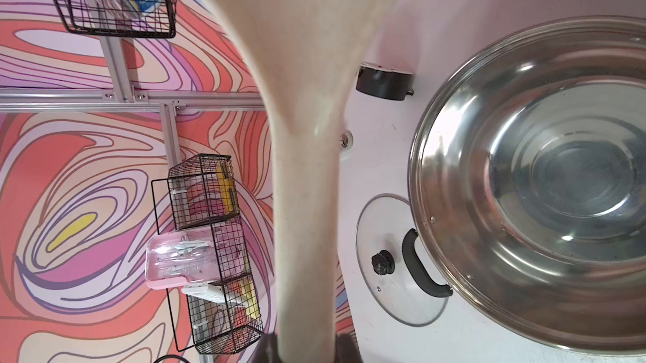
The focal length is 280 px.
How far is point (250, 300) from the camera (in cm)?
55.2
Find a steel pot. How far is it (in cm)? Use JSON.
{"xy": [570, 157], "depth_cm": 31.7}
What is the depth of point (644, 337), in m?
0.202
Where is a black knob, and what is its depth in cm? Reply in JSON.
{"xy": [382, 261], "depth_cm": 55.5}
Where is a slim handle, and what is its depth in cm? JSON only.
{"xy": [438, 291], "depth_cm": 35.4}
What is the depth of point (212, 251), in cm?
57.2
